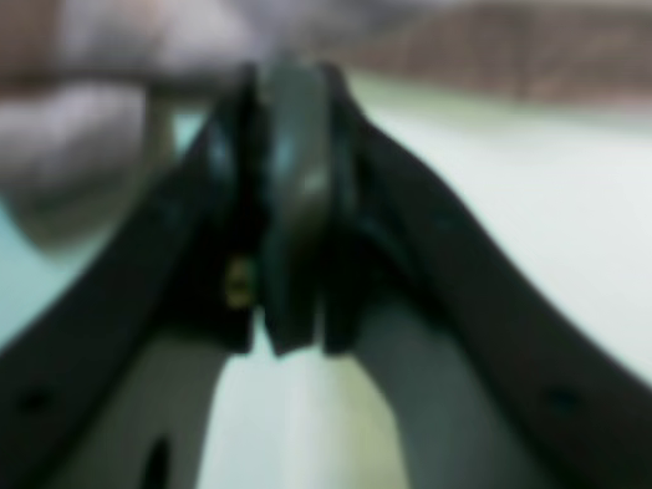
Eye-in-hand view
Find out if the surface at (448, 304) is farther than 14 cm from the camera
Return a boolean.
False

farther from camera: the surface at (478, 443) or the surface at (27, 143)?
surface at (27, 143)

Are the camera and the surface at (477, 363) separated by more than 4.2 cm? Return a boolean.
True

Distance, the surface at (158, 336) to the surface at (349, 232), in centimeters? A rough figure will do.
3

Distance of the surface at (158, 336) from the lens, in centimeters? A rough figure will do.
7

